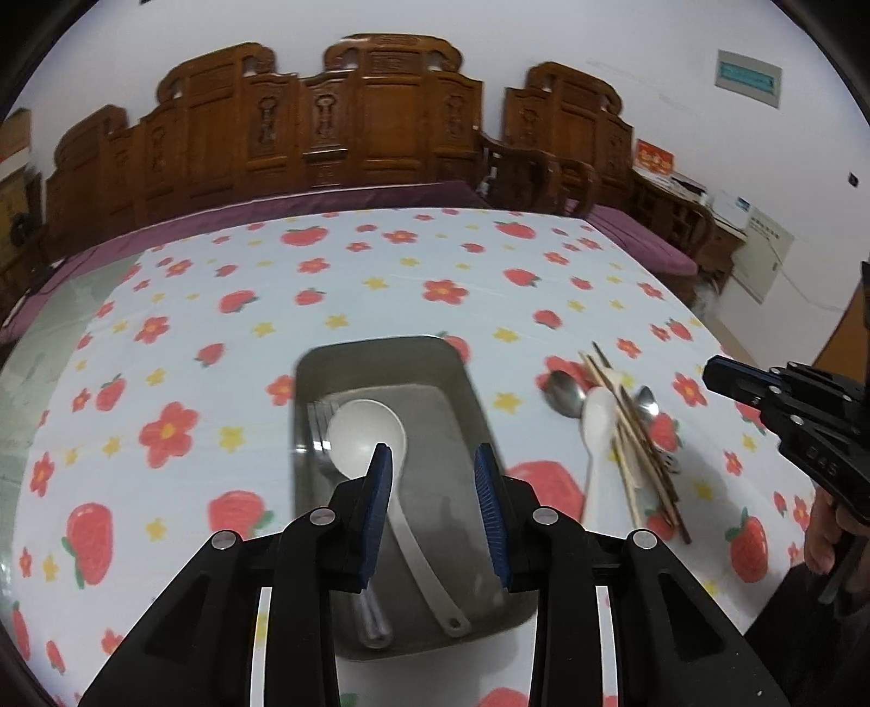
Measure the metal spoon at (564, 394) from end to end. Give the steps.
Physical size: about 3.4 cm
Edges: (556, 411), (573, 378)
Size in the image = sqrt((573 - 556)^2 + (411 - 378)^2) = 37 px
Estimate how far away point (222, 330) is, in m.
0.33
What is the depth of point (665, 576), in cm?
5.1
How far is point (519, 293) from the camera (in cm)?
42.2
